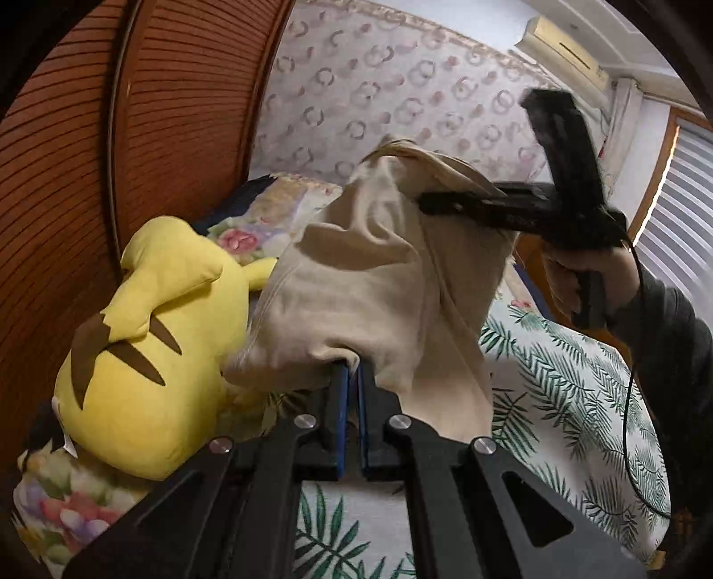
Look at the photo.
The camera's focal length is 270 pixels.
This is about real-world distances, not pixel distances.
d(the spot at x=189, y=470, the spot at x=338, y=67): 2.07 metres
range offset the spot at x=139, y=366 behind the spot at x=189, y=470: 0.17 metres
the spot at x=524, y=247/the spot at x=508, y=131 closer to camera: the spot at x=508, y=131
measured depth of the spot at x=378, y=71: 1.39 metres
